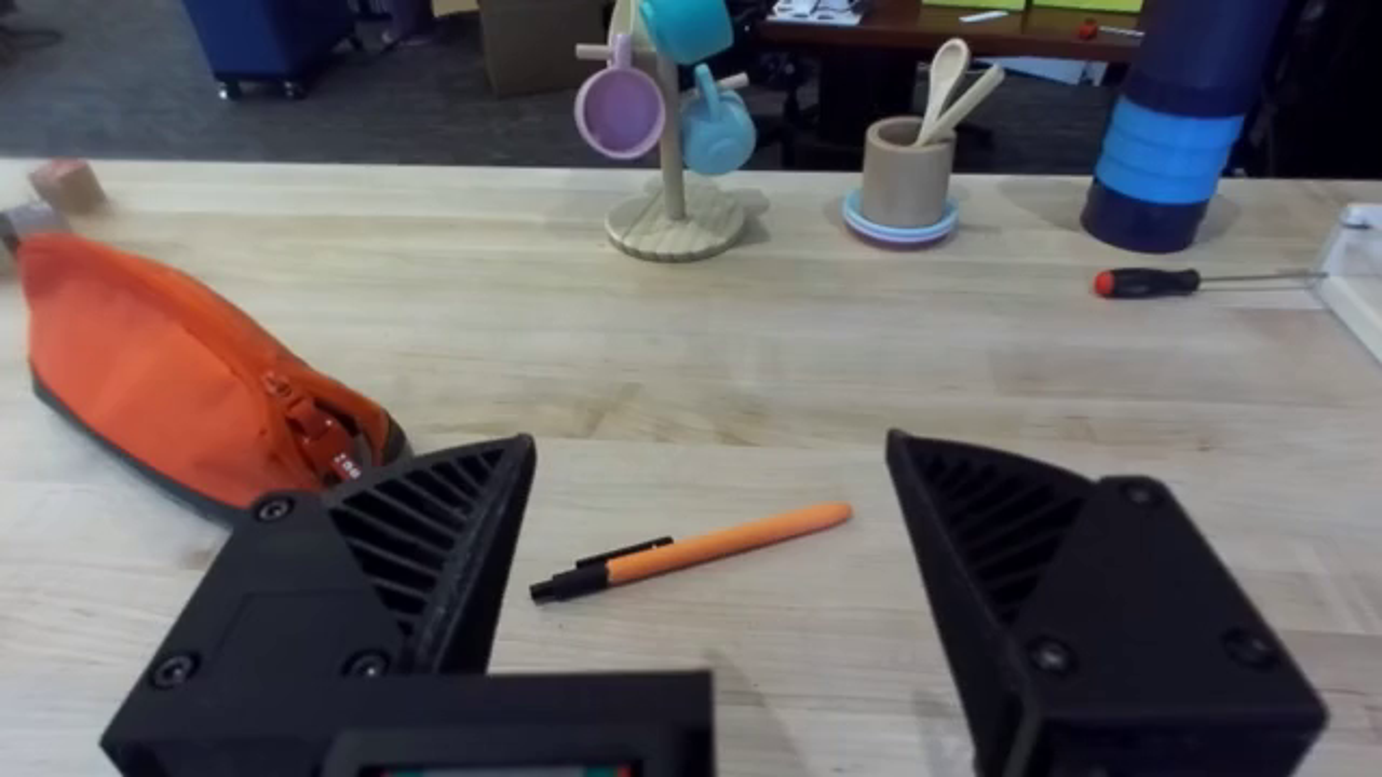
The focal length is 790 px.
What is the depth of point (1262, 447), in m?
0.39
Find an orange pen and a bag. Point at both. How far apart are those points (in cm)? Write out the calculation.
Orange pen: pixel (692, 549), depth: about 34.1 cm
Bag: pixel (175, 376), depth: about 34.2 cm
Gap across the image: about 23.6 cm
Depth gap = 34.2 - 34.1 = 0.1 cm
Straight-line distance = sqrt(gap across the image^2 + depth gap^2) = sqrt(23.6^2 + 0.1^2) = 23.6 cm
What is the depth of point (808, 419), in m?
0.41
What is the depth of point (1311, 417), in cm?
40.9
